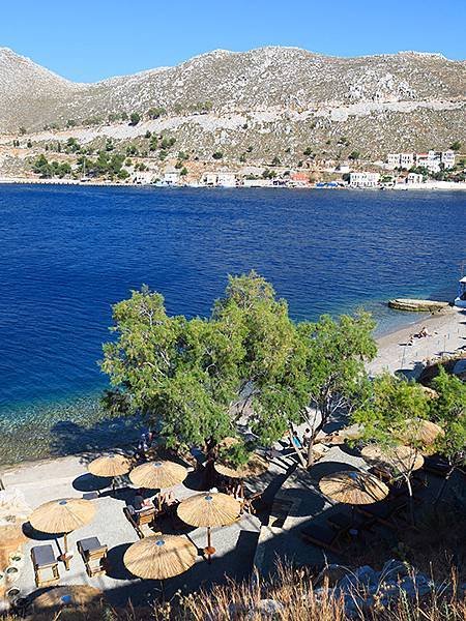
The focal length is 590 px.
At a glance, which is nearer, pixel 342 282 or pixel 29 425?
pixel 29 425

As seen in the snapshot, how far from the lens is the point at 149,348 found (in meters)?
18.2

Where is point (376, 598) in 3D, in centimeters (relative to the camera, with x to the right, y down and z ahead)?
(148, 298, 615)

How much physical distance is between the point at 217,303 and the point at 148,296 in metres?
2.83

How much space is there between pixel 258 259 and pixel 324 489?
56.6 meters

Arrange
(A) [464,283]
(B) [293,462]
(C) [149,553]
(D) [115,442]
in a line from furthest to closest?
(A) [464,283] → (D) [115,442] → (B) [293,462] → (C) [149,553]

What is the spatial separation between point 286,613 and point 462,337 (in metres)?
35.5

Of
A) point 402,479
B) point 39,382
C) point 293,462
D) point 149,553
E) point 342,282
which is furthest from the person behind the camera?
point 342,282

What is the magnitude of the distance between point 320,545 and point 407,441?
3600mm

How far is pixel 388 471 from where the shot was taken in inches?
674

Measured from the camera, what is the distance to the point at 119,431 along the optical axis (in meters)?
26.0

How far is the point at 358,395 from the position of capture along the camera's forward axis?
18.5m

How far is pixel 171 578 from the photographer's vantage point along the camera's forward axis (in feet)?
47.3

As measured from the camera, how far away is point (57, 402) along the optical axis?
1131 inches

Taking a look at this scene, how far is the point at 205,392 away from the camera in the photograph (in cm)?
1711

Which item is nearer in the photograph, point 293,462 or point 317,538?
point 317,538

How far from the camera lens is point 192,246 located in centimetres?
7919

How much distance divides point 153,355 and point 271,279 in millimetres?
41689

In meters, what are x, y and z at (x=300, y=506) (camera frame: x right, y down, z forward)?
(1.94, 5.61, 17.00)

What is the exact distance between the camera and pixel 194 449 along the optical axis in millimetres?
22172

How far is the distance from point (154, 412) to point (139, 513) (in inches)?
115

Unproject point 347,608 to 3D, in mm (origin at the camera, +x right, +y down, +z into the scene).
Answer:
(1423, 3703, 7398)

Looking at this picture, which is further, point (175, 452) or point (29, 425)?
point (29, 425)
